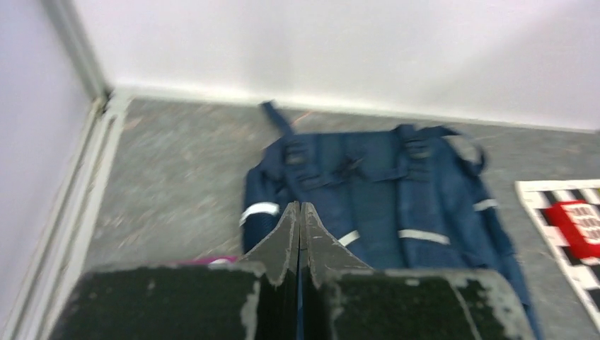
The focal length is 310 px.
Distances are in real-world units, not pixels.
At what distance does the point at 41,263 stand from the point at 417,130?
54.1 centimetres

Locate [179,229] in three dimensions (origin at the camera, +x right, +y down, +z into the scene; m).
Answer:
(-0.173, 0.080, 0.421)

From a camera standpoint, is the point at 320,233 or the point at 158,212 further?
the point at 158,212

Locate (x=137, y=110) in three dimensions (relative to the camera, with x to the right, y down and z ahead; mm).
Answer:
(-285, -102, 518)

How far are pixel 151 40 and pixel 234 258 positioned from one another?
36.4cm

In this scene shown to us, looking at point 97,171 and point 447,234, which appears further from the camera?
point 97,171

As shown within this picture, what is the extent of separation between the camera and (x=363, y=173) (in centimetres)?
45.0

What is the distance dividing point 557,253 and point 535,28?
1.291 feet

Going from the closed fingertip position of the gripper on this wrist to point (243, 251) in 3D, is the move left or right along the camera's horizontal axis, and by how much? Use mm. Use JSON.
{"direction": "left", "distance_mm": 83}

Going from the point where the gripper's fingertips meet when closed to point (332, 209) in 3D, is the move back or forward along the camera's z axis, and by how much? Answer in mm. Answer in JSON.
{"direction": "forward", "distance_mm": 256}

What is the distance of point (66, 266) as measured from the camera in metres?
0.364

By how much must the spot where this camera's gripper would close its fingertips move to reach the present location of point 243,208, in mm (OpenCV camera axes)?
(-81, 32, 265)

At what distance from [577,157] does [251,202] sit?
2.493ft

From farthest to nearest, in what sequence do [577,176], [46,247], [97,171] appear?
[577,176] > [97,171] > [46,247]

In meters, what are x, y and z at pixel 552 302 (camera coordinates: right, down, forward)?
(0.392, 0.207, 0.479)

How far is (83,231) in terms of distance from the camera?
1.292 feet

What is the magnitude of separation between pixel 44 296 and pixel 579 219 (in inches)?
32.04

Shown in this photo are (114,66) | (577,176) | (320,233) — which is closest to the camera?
(320,233)

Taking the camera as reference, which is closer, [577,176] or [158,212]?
[158,212]

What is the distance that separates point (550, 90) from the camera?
656 millimetres

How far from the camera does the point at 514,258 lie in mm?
411

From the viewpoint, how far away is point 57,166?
434 millimetres

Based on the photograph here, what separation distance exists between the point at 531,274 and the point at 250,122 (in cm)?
53.9

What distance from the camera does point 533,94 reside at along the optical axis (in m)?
0.663

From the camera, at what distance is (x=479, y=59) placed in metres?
0.571

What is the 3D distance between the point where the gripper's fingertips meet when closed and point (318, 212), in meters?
0.251

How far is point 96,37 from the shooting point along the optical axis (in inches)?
18.49
